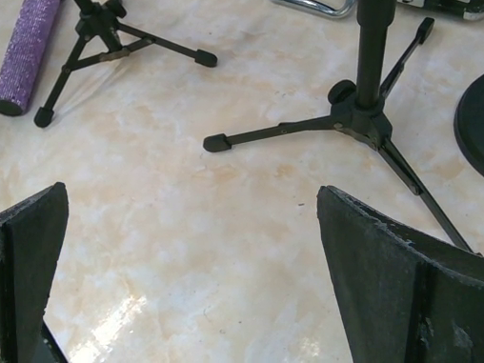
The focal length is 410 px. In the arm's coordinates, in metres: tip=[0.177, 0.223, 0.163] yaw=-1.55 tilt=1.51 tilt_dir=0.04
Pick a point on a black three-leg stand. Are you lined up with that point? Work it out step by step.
Black three-leg stand: pixel (99, 20)
Spot straight below the gripper: (270, 304)
Error right in the image ≈ -0.129 m
Error up in the image ≈ 0.256 m
Image right, in the arm's axes = (cos(yaw), sin(yaw)) = (cos(-1.55), sin(-1.55)) = (0.021, -1.000)
Image up, in the arm's axes = (-sin(yaw), cos(yaw)) = (1.000, 0.021)
Move = error right * image right + error up * image up = -0.129 * (0.021, -1.000) + 0.256 * (1.000, 0.021) = (0.253, 0.134) m
Goal = tip + move = (0.177, 0.223) + (0.253, 0.134) = (0.430, 0.357) m
Distance to move = sqrt(0.253^2 + 0.134^2) = 0.286 m
Lined up (within 0.02 m)? 0.286 >= 0.02, so no
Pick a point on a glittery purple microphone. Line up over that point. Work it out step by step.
Glittery purple microphone: pixel (25, 48)
Spot straight below the gripper: (270, 304)
Error right in the image ≈ -0.246 m
Error up in the image ≈ 0.290 m
Image right, in the arm's axes = (cos(yaw), sin(yaw)) = (cos(-1.55), sin(-1.55)) = (0.021, -1.000)
Image up, in the arm's axes = (-sin(yaw), cos(yaw)) = (1.000, 0.021)
Move = error right * image right + error up * image up = -0.246 * (0.021, -1.000) + 0.290 * (1.000, 0.021) = (0.285, 0.252) m
Goal = tip + move = (0.177, 0.223) + (0.285, 0.252) = (0.462, 0.475) m
Distance to move = sqrt(0.285^2 + 0.252^2) = 0.380 m
Lined up already (within 0.02 m)? 0.380 >= 0.02, so no
